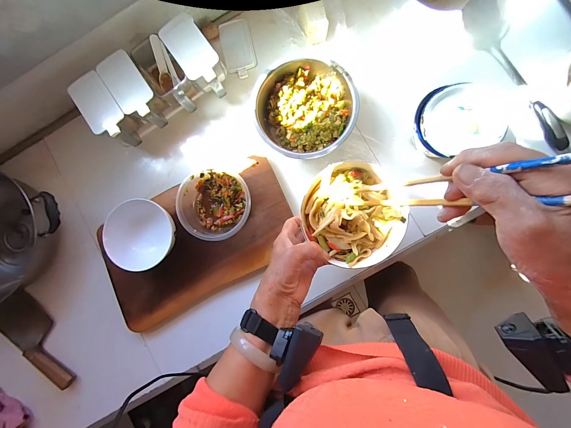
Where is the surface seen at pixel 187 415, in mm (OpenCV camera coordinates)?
(-105, 216, 282)

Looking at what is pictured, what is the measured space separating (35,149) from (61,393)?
1.727 feet

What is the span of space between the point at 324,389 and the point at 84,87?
0.612 meters

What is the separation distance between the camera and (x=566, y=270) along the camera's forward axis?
0.602 feet

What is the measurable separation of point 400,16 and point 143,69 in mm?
523

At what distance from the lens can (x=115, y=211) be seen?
1.616ft

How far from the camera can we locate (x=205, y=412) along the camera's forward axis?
27.4 centimetres

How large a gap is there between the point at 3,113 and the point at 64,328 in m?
0.459

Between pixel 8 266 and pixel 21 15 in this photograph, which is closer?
pixel 21 15

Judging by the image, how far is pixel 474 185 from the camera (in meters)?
0.202

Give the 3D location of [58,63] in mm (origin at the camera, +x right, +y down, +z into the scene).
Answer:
(-448, -298, 520)

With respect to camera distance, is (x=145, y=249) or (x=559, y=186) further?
(x=145, y=249)

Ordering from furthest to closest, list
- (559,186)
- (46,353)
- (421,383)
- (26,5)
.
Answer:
(46,353)
(26,5)
(421,383)
(559,186)

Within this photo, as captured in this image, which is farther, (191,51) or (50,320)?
(50,320)

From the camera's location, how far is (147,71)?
509 millimetres

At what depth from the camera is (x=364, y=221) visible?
0.383 m

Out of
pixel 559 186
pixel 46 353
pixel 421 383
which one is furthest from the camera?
pixel 46 353

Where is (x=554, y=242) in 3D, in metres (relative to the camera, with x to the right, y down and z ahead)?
(0.183, 0.020, 0.179)

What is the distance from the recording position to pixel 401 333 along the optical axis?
317 mm

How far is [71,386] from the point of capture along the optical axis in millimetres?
555

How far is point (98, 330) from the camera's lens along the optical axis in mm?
567

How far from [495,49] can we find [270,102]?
1.458ft

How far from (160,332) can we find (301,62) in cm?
62.0
